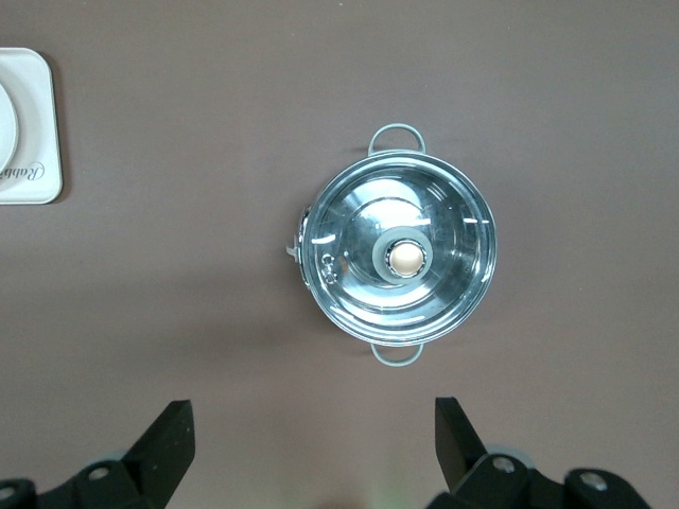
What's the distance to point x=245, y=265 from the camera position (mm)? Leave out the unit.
635
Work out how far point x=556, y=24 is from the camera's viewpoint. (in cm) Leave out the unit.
59.2
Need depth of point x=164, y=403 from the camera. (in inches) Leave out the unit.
26.0
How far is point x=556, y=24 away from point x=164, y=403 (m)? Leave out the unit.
0.834
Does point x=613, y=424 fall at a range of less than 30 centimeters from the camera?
no
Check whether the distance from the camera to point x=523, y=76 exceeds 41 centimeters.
yes
